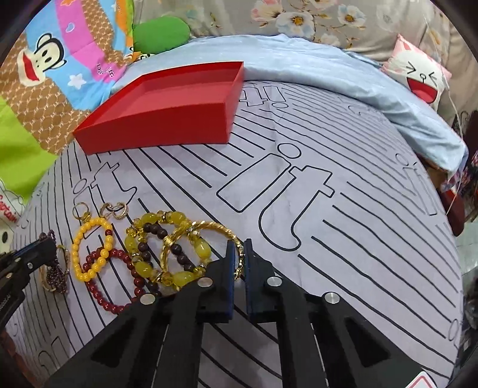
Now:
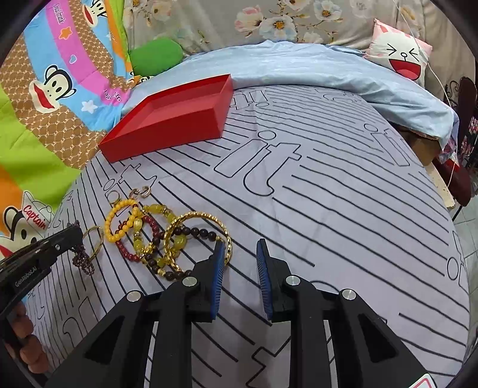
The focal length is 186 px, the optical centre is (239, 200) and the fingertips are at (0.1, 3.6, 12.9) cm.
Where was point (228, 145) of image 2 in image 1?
[237, 157]
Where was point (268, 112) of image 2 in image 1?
[288, 118]
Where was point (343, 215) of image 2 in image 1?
[377, 284]
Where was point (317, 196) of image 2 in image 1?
[352, 256]
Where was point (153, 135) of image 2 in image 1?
[138, 128]
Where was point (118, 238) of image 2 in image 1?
[87, 279]
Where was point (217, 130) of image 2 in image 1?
[225, 133]
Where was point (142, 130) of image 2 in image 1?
[125, 119]
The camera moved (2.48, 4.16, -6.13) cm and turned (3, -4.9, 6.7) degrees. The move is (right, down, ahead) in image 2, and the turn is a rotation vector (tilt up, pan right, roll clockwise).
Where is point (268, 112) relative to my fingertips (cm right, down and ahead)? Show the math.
Same point in image 1: (288, 118)
Lens distortion: small
Corrected for the turn = (288, 118) rotated by (-3, 4.9, -6.7) degrees = (295, 122)
Shift in x = 295 - 268 = 27 px
Pixels from centre = 295 - 239 = 56 px
Depth = (focal length × move right - pixels from centre × move ahead) / shift = (186 × 2.48 - 56 × (-6.13)) / 27 = (461.28 - (-343.28)) / 27 = 804.56 / 27 = 29.8 cm
Right of the camera ≈ 5.0 cm
Down from the camera ≈ -15.5 cm
From the fingertips = (right, down, depth) - fingertips = (5.0, -15.5, 29.8) - (0.1, 3.6, 12.9) = (4.9, -19.1, 16.9) cm
Between the fingers? no
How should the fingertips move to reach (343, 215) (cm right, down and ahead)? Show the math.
Same point in image 1: (377, 284)
Lens distortion: too large to triangulate
Estimated depth ≈ 15.1 cm
Right of the camera ≈ 9.5 cm
Down from the camera ≈ 1.4 cm
From the fingertips = (right, down, depth) - fingertips = (9.5, 1.4, 15.1) - (0.1, 3.6, 12.9) = (9.4, -2.2, 2.2) cm
Between the fingers? no
